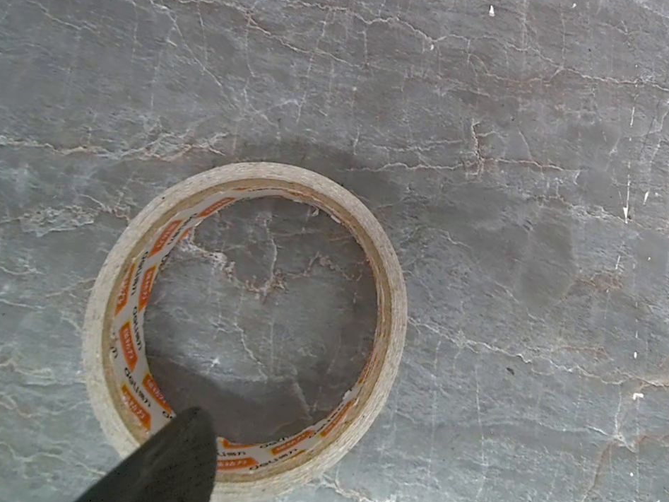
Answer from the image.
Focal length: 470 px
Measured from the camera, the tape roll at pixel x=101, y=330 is 16 cm away.
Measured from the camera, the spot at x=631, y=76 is 18 cm away.
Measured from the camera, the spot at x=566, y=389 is 18 cm away.
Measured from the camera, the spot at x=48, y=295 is 18 cm away.
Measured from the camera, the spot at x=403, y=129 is 18 cm away.
